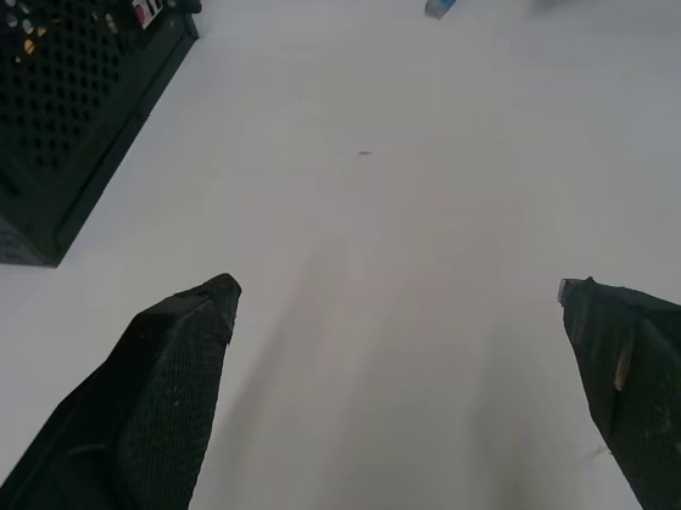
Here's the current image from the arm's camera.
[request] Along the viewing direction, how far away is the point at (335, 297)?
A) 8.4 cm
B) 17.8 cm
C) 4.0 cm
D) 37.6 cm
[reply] B
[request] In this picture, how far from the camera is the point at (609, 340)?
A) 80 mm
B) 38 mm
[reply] A
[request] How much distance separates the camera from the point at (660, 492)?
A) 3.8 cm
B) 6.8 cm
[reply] B
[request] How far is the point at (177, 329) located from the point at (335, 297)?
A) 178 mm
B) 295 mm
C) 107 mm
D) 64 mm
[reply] C
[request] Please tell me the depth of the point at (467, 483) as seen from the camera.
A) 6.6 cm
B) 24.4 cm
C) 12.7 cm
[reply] C
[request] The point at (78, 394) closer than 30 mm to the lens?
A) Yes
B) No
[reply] B
